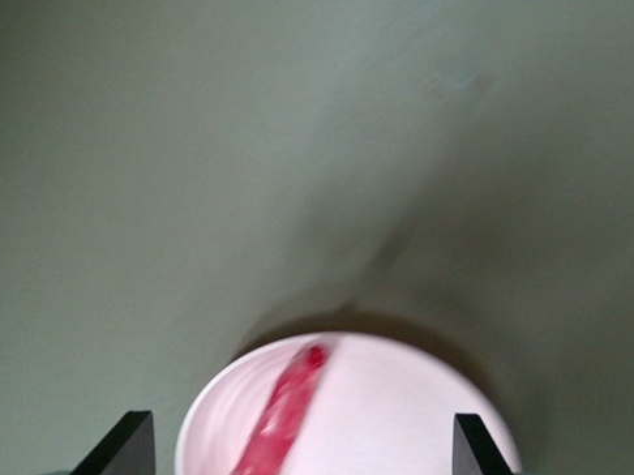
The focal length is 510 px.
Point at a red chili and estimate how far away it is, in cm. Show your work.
Position in the image: (269, 439)
Edge pixels: (252, 432), (288, 450)
Size in pixels = sqrt((288 - 252)^2 + (450 - 432)^2) = 40 px
Physical size ≈ 2.4 cm
Depth = focal length * physical size / size in pixels = 510 * 2.4 / 40 = 30.6 cm
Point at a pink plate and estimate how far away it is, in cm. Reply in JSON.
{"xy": [375, 422], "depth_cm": 29.4}
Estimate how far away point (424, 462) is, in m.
0.30
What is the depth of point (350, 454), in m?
0.30
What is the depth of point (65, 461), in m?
0.34
